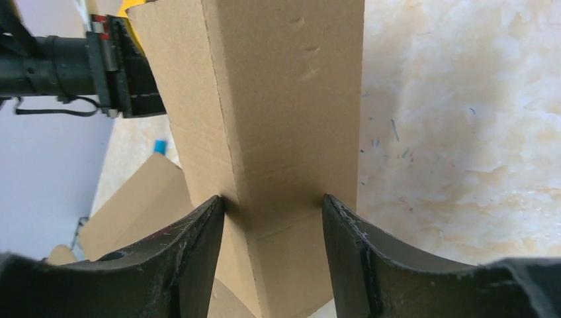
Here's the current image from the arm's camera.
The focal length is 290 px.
Operator: What's the depth of the point at x=31, y=236 in this frame?
Robot: 707 millimetres.
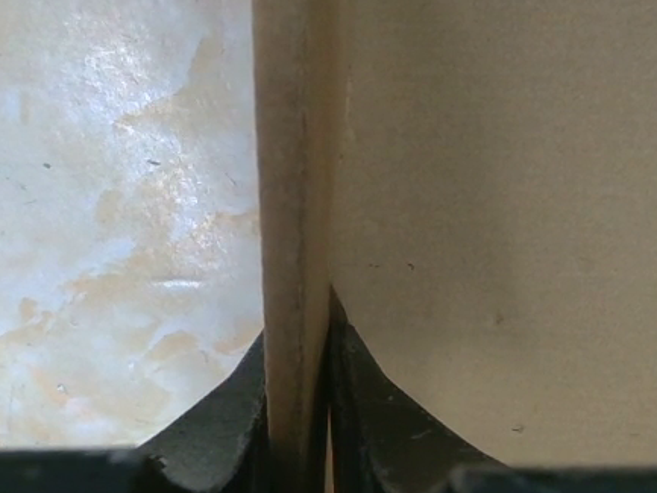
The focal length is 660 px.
Operator: What's the depth of the point at x=40, y=410 in this frame?
Robot: 175 millimetres.
